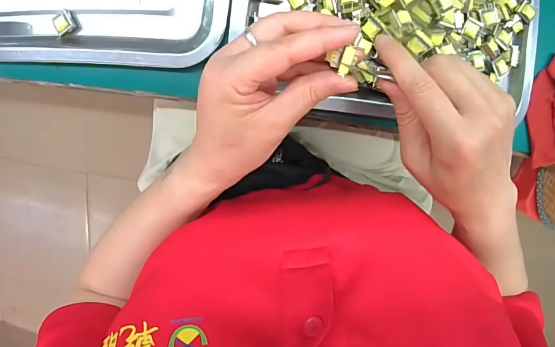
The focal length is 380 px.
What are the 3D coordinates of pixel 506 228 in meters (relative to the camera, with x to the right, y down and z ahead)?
(0.175, 0.044, 0.247)

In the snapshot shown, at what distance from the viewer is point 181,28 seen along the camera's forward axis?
0.29m

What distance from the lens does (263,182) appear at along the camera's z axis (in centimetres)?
35.7

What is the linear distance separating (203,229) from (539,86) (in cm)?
36.0

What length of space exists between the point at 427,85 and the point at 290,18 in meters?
0.09

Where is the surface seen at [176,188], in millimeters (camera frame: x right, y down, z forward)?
(-70, 11, 256)

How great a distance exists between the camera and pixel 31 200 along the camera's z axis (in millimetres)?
1064

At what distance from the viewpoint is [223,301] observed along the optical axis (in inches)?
7.91

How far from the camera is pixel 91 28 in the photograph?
285 mm

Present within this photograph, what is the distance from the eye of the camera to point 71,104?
3.127ft

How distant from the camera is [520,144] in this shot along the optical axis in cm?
34.8

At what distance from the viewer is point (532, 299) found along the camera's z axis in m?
0.29

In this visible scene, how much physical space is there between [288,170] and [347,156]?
4.46 inches

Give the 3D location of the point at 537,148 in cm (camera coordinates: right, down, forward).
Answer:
(28.7, -2.3, 34.2)

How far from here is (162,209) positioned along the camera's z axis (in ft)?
0.87
